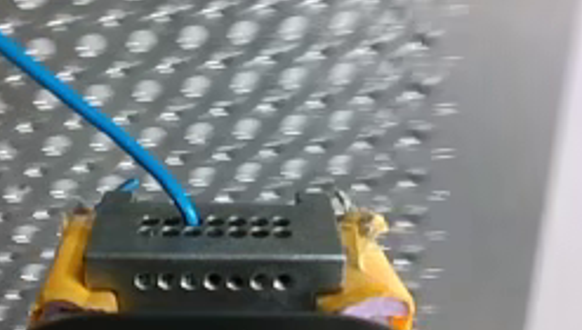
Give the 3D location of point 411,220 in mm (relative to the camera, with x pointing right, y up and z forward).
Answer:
(54, -25, 327)

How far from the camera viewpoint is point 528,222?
336mm

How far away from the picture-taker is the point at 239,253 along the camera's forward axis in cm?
11.9

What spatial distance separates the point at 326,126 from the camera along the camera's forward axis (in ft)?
0.992

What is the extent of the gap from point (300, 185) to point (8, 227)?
13.1 cm

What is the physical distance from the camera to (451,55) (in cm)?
29.8

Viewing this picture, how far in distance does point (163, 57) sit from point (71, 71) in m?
0.038

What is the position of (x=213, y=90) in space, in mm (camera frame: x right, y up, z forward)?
(-32, 31, 289)

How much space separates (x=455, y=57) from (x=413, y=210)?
7.0 centimetres

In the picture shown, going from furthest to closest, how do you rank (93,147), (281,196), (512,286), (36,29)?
(512,286)
(281,196)
(93,147)
(36,29)

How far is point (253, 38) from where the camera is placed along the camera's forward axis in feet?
0.929

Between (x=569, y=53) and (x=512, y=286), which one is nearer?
(x=569, y=53)

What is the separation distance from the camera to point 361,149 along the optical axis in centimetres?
30.9

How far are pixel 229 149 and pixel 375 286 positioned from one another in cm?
18.6

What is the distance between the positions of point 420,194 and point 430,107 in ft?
0.133

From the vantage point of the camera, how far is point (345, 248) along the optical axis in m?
0.128

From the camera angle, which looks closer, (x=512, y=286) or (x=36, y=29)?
(x=36, y=29)

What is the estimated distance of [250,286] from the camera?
0.393 ft

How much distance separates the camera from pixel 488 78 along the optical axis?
304 mm

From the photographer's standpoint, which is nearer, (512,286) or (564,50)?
(564,50)

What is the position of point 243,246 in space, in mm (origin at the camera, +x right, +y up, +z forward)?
(-8, -14, 120)

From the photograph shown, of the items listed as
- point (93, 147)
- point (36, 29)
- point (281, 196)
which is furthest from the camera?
point (281, 196)

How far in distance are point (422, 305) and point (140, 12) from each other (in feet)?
0.626
